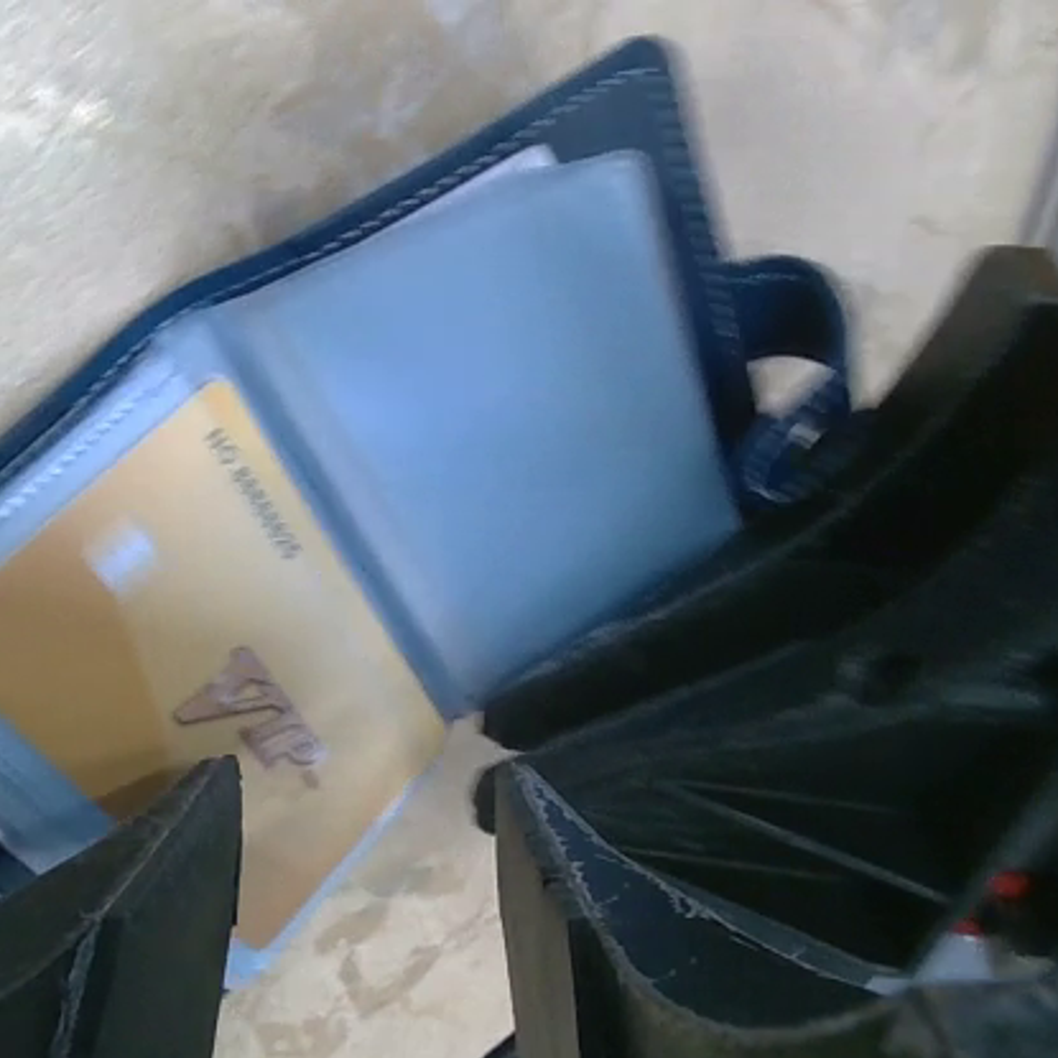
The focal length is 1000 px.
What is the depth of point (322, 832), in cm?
17.6
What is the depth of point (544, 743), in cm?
19.6
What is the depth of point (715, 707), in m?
0.158
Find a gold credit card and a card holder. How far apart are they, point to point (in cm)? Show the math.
Gold credit card: pixel (179, 623), depth ≈ 14.7 cm
Card holder: pixel (615, 108), depth ≈ 15.9 cm
Offset in the image plane ≈ 10.7 cm
Depth offset = 15.9 - 14.7 = 1.2 cm
Straight-line distance = √(offset in the image plane² + depth offset²) = √(10.7² + 1.2²) = 10.8 cm
